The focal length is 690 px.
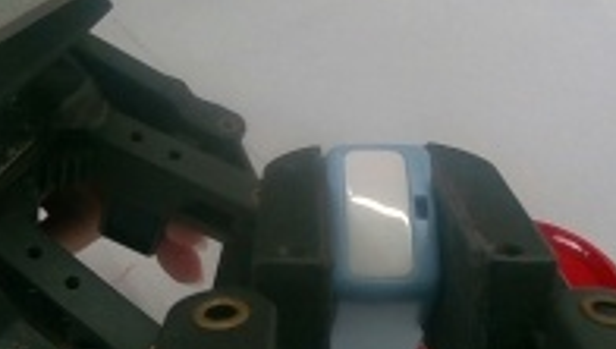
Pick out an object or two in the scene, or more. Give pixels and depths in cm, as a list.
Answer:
- stamp [375, 240]: 9.0 cm

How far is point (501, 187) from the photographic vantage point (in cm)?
9.1

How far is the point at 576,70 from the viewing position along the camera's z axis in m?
0.344

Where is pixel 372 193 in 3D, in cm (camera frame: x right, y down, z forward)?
(0.9, 0.3, 9.4)

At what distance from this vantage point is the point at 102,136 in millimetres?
160

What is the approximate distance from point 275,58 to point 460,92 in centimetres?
11.3

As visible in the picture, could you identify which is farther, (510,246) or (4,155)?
(4,155)

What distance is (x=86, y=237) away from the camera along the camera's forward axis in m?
0.200

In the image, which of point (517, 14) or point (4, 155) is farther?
point (517, 14)

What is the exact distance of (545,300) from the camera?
0.246 feet

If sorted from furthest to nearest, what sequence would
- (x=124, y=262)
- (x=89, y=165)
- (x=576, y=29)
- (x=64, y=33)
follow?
(x=576, y=29) → (x=124, y=262) → (x=89, y=165) → (x=64, y=33)

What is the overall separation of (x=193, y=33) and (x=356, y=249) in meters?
0.371

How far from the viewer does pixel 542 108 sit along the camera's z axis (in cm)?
32.5

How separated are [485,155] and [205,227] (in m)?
0.170

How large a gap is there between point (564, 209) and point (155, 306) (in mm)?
166

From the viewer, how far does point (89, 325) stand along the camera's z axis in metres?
0.134

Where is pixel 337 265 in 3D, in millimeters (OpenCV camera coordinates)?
(4, 12, 89)

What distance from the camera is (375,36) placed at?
1.318 feet
